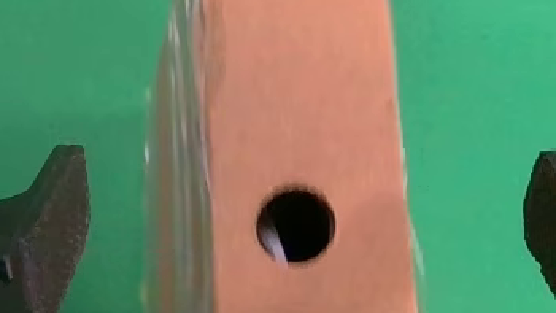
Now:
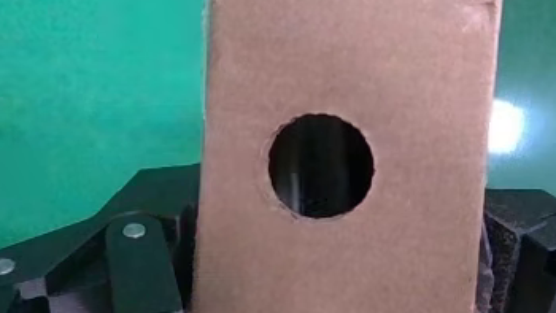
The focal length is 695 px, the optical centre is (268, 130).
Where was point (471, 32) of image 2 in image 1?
moved
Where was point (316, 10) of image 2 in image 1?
moved
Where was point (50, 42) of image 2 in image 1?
hidden
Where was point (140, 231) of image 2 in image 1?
on the gripper
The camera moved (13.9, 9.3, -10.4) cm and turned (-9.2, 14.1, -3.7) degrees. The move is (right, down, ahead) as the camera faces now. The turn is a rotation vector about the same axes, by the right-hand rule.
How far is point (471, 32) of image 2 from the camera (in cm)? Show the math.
Same point in image 1: it moved, so can't triangulate
Depth by eye ≈ 11.3 cm
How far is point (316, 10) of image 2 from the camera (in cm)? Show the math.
Same point in image 1: it moved, so can't triangulate
Depth by eye ≈ 11.4 cm
